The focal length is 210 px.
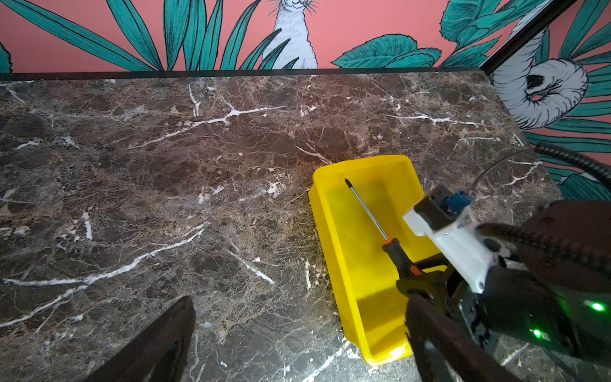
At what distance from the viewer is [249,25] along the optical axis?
1.327 ft

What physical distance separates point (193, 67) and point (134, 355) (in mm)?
500

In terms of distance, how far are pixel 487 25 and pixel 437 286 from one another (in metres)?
0.679

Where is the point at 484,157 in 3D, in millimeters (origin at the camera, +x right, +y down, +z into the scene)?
(440, -60, 510)

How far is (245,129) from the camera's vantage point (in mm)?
401

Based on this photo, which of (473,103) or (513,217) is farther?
(473,103)

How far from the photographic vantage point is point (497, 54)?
64.6 cm

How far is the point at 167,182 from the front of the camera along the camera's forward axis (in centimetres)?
33.8

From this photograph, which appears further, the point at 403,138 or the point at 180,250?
the point at 403,138

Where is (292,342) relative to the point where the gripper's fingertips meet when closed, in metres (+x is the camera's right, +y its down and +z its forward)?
(-0.010, 0.153, 0.202)

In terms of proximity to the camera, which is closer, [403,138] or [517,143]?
[403,138]

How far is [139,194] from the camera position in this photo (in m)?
0.323

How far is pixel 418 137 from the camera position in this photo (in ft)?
1.602

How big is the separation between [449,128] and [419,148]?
0.120 metres

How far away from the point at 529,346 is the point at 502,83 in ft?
2.187

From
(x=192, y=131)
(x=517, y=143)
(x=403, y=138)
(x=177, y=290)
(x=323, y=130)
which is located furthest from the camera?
(x=517, y=143)

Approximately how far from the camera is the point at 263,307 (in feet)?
0.999

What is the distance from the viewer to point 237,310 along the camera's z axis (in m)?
0.296

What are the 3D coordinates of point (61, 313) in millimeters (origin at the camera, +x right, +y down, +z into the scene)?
(-286, 145, 258)

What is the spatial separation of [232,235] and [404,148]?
0.388 metres

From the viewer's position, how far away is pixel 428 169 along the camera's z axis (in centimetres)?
46.1

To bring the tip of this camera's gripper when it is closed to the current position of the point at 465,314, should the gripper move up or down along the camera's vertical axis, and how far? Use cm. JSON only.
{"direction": "down", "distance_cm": 5.6}

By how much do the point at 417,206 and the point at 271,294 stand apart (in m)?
0.227

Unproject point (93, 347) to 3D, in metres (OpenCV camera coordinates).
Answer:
(-0.243, 0.180, 0.253)

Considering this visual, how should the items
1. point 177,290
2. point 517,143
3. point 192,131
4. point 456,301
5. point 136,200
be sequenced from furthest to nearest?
1. point 517,143
2. point 192,131
3. point 136,200
4. point 177,290
5. point 456,301

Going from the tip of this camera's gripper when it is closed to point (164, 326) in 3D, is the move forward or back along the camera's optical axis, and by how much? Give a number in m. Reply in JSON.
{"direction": "back", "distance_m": 0.020}

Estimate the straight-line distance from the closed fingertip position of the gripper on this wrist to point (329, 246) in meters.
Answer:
0.221
